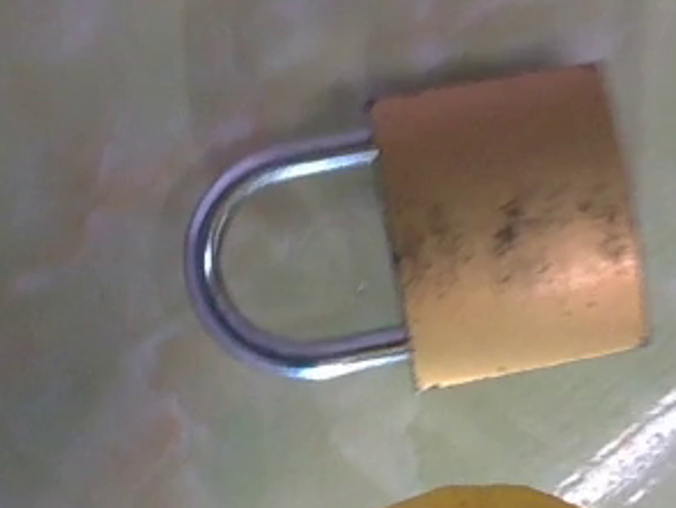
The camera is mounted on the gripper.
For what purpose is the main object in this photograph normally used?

It is normally used to secure items such as doors, gates or lockers against unauthorised opening.

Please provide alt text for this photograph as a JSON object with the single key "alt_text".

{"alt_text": "A closed brass-coloured padlock with a silver shackle and dark scuff marks, lying on a mottled greenish surface."}

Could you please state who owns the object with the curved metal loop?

The owner of the object cannot be determined from this photograph.

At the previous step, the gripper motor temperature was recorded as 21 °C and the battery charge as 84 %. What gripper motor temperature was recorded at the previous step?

The gripper motor temperature was recorded as 21 °C.

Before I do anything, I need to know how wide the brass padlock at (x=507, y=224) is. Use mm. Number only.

47

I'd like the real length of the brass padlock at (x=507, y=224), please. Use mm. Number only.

76

